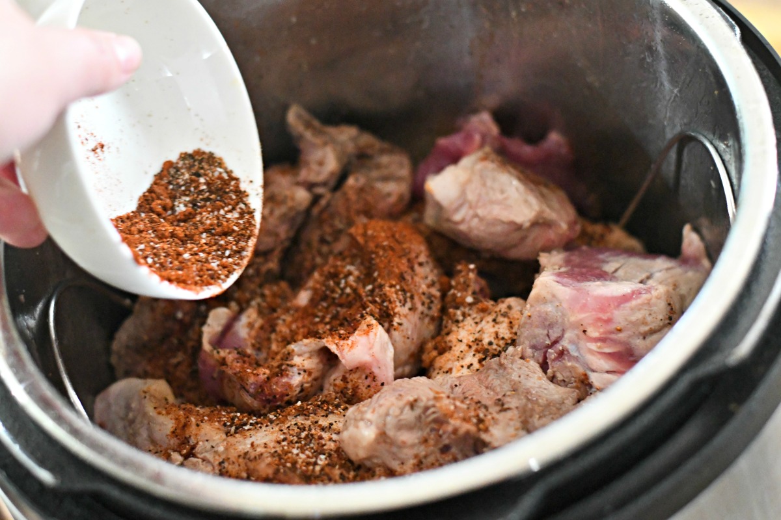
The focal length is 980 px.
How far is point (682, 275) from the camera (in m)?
0.338
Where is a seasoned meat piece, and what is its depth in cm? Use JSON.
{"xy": [231, 435], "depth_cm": 32.2}
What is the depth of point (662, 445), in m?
0.265
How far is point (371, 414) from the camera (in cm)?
29.2
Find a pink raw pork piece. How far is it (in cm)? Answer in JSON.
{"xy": [606, 309], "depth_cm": 32.1}
